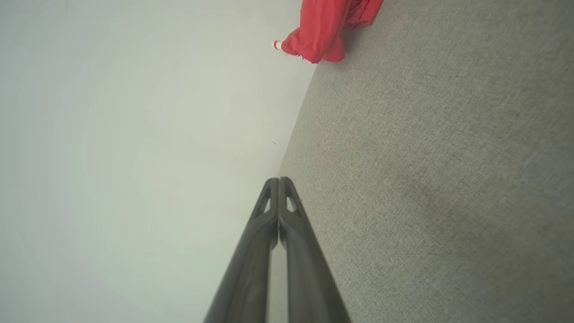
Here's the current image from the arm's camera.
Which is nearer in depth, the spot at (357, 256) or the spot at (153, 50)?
It looks like the spot at (357, 256) is nearer.
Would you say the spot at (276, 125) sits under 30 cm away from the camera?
No.
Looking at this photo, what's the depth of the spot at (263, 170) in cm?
It's roughly 67.2 cm from the lens.
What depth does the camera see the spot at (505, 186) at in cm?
About 10.8 cm.
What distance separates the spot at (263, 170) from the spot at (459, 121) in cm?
roughly 56.6 cm
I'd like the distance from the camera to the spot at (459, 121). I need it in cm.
It's roughly 13.4 cm from the lens.
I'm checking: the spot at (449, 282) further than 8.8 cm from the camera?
Yes.
